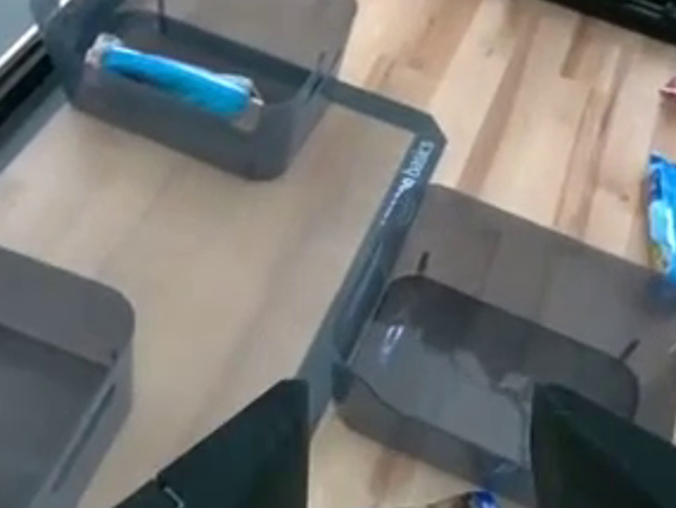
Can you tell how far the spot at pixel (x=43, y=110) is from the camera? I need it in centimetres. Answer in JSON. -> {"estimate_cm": 56.6}
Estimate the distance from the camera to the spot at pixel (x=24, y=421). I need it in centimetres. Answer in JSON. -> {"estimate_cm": 42.8}
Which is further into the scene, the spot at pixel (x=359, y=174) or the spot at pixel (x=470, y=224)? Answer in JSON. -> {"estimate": "spot at pixel (x=359, y=174)"}
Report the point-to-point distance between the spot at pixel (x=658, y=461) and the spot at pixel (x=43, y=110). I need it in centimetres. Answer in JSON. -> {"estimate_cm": 56.1}
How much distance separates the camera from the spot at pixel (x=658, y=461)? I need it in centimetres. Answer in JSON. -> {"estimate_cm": 7.8}
